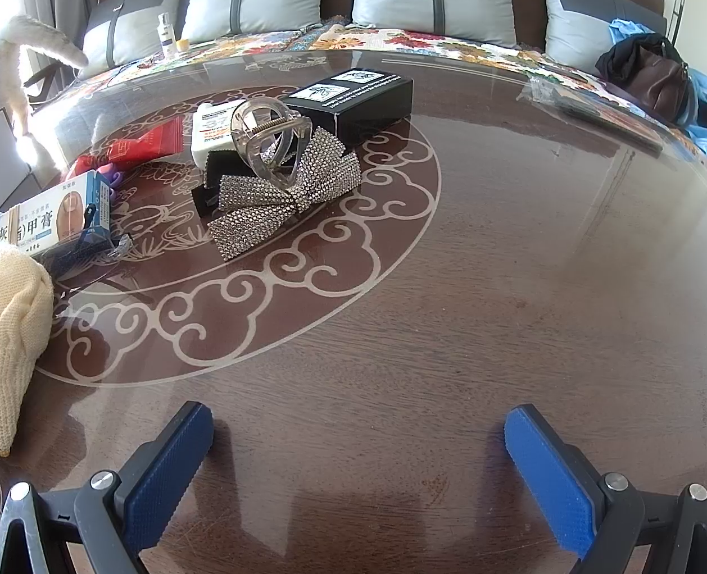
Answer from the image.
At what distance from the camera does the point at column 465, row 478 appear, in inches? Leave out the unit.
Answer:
3.8
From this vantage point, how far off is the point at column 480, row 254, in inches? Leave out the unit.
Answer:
6.3
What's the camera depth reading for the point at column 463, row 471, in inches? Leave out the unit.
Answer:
3.9
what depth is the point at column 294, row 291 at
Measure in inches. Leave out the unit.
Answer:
5.8
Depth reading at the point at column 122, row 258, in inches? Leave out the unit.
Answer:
6.4
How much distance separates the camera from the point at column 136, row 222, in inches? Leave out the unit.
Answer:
7.2
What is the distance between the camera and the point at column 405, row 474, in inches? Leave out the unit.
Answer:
3.9
